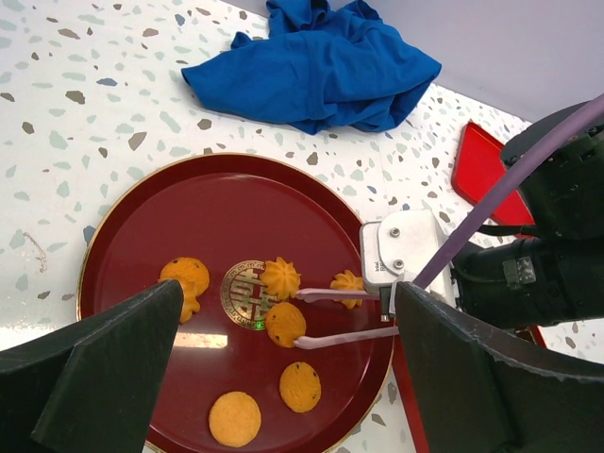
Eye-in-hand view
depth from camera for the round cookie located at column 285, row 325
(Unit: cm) The camera is 35.6 centimeters from the round cookie located at column 285, row 325.
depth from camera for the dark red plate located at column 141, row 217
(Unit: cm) The camera is 34.7 centimeters from the dark red plate located at column 141, row 217.
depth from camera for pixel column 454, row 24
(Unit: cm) The camera is 62.3 centimeters from pixel column 454, row 24.
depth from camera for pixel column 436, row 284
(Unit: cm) The camera is 20.2 centimeters from pixel column 436, row 284.
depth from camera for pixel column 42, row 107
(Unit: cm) The camera is 35.6 centimeters from pixel column 42, row 107.
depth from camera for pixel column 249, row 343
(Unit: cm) The camera is 34.0 centimeters from pixel column 249, row 343.
